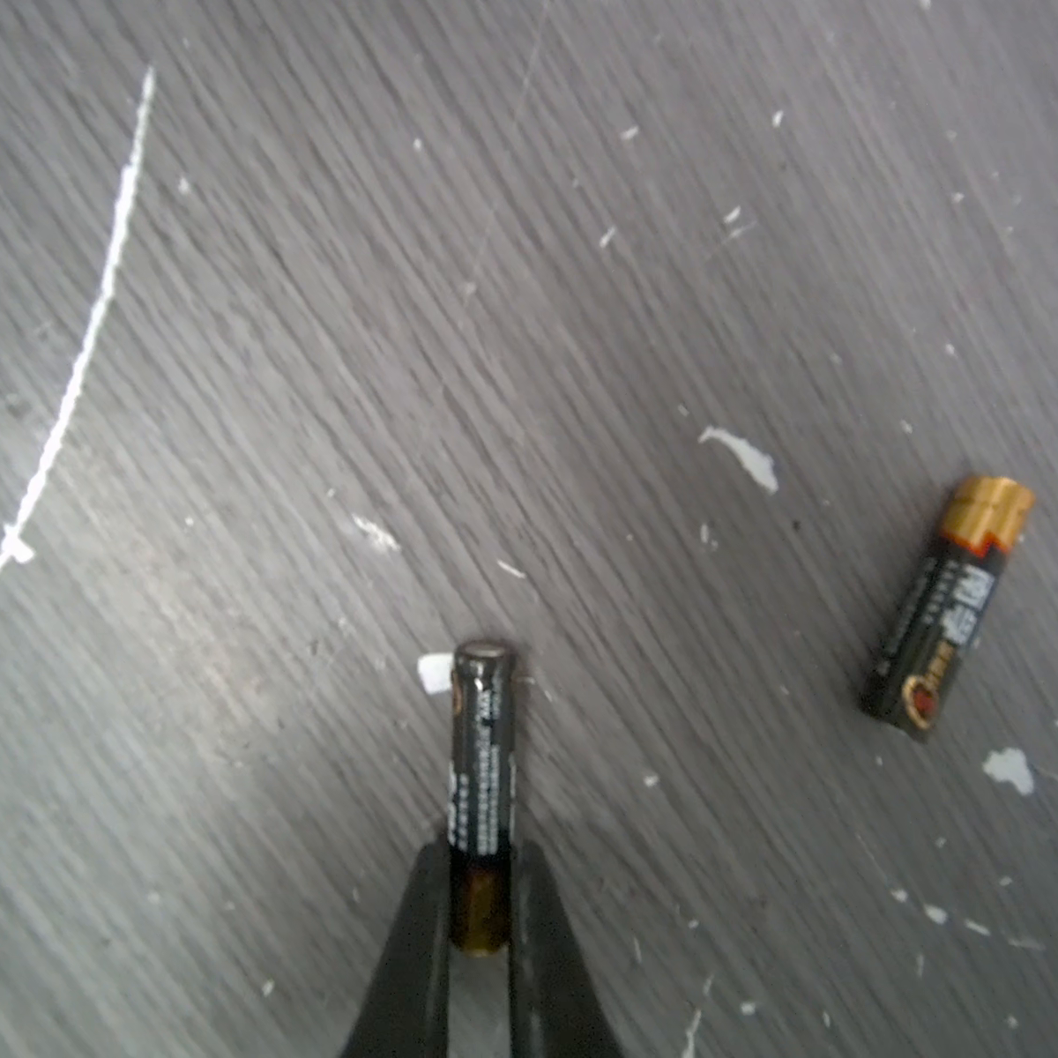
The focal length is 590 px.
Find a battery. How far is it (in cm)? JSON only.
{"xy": [937, 626], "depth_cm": 9.8}
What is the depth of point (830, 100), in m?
0.102
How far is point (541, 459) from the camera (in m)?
0.099
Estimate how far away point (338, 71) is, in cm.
9.3
